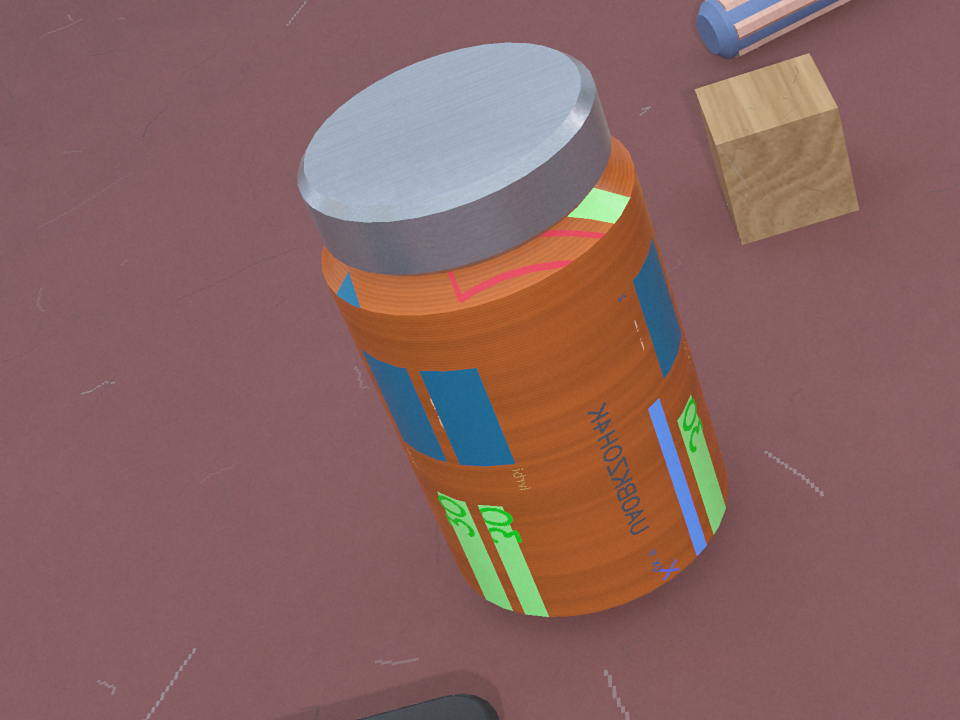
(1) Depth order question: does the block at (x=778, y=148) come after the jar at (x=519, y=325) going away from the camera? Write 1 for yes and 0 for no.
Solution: 1
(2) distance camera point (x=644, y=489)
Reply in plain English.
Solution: Measured from the camera, point (x=644, y=489) is 30 cm away.
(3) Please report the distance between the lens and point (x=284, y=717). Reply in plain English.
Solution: Looking through the camera, point (x=284, y=717) is about 32 cm away.
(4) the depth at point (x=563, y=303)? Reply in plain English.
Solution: Measured from the camera, point (x=563, y=303) is 27 cm away.
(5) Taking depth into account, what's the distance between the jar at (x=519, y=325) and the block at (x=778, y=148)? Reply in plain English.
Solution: The straight-line distance between the jar at (x=519, y=325) and the block at (x=778, y=148) is 14 cm.
